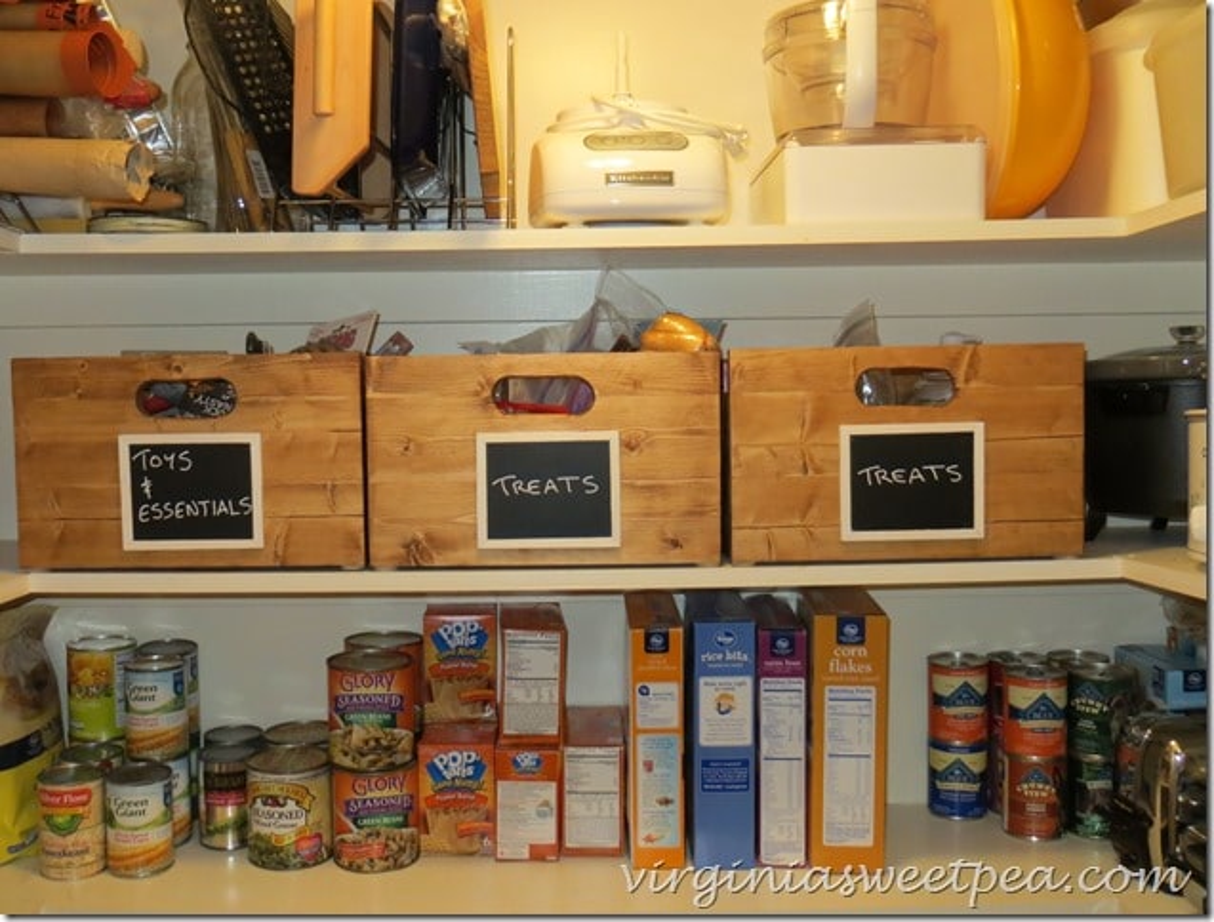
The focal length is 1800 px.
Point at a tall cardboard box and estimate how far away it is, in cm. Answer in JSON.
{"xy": [847, 726], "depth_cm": 184.9}
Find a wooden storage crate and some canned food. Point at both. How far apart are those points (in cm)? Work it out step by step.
Wooden storage crate: pixel (469, 414), depth ≈ 177.0 cm
Canned food: pixel (71, 821), depth ≈ 184.8 cm
Gap across the image ≈ 58.9 cm
Depth gap = 184.8 - 177.0 = 7.8 cm
Distance = sqrt(gap across the image^2 + depth gap^2) = sqrt(58.9^2 + 7.8^2) = 59.4 cm
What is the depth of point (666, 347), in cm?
180.9
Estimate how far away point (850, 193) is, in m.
1.798
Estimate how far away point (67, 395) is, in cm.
178.0
